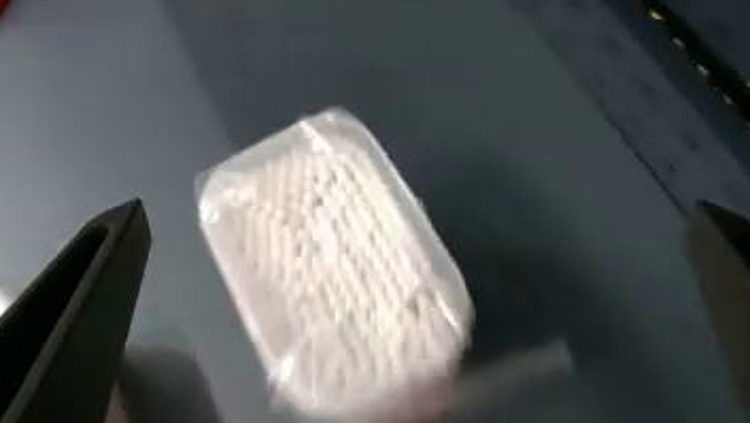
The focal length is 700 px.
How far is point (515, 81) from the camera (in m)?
0.319
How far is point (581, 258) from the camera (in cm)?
28.6
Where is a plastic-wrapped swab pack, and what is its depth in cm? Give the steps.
Position in the image: (343, 277)
Edge pixels: (243, 319), (436, 233)
Size in pixels = sqrt((436 - 243)^2 + (319 - 233)^2) = 211 px
Physical size: about 6.1 cm
Distance = focal length * physical size / size in pixels = 700 * 6.1 / 211 = 20.2 cm
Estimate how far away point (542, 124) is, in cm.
30.9
